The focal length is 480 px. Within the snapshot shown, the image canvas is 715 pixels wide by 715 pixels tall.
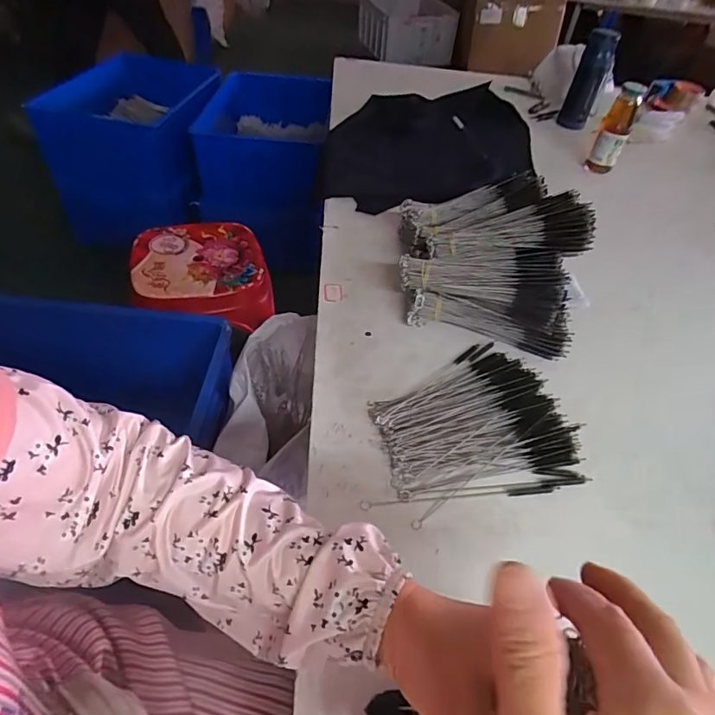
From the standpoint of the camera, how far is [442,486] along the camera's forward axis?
47.3 centimetres

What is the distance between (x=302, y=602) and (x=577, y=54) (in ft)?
4.464

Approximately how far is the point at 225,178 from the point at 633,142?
1174 millimetres

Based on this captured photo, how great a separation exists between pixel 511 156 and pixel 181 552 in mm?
1122

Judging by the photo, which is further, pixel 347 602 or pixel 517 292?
pixel 517 292

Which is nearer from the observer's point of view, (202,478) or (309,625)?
(309,625)

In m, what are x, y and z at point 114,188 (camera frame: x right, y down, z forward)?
(-0.848, -0.591, 1.689)

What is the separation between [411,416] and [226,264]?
0.690 metres

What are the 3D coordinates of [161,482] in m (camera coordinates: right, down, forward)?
(-0.118, 0.076, 0.291)

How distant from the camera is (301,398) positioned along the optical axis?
0.880 metres

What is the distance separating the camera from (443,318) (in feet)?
2.063

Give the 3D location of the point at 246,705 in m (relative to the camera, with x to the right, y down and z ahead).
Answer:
(-0.090, 0.282, 0.389)

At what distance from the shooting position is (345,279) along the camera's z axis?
70.4 centimetres

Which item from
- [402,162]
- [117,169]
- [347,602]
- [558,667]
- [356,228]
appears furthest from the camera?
[117,169]

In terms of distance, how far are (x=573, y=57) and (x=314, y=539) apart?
52.75 inches

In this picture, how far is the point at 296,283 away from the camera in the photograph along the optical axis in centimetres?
174.6

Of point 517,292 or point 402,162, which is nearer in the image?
point 517,292

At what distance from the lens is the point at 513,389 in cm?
53.8

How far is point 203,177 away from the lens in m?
1.589

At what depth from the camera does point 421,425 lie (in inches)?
20.06

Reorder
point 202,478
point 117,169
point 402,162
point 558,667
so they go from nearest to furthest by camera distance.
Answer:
1. point 558,667
2. point 202,478
3. point 402,162
4. point 117,169

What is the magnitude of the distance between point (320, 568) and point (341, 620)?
2.9 centimetres

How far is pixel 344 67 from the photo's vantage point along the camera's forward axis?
4.689ft
